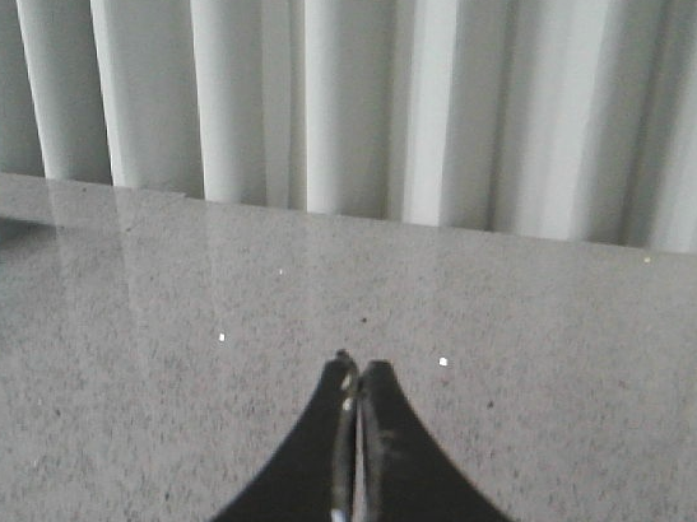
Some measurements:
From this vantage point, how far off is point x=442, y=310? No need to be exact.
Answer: 49 centimeters
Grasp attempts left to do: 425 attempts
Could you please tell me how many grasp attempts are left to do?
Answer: There are 425 grasp attempts left to do.
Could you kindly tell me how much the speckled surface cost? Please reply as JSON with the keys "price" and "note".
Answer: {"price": null, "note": "The price can't be told from the photo."}
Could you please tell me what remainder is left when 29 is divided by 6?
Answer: The remainder is 5 when 29 is divided by 6.
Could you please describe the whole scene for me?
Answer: The photo shows a grey, speckled flat surface with nothing resting on it apart from a few tiny pale specks. Behind it hangs a pale, vertically folded backdrop that looks like a curtain or blinds. Dark, tapering gripper fingers reach in from the bottom edge near the middle.
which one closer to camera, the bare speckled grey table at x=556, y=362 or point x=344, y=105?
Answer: the bare speckled grey table at x=556, y=362
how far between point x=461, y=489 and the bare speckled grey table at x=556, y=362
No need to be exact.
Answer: 37 centimeters
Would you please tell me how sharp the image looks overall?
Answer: Somewhat soft and grainy.
